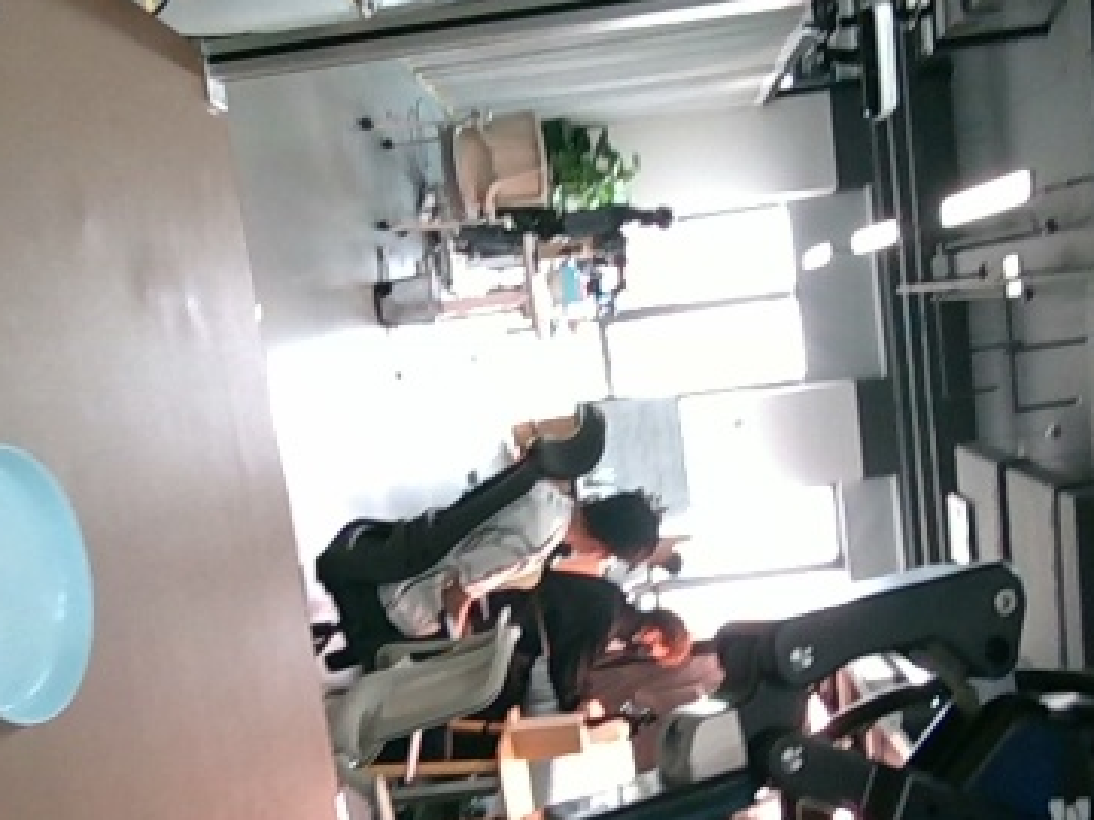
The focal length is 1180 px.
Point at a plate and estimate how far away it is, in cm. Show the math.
Pixel: (4, 587)
Edge pixels: (4, 447), (4, 718)
Apparent size = 718 - 447 = 271 px
Real size ≈ 18.2 cm
Depth = focal length · real size / apparent size = 1180 · 18.2 / 271 = 79.2 cm
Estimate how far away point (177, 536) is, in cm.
110.9
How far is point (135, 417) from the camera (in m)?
1.045
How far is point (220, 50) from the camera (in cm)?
132.6
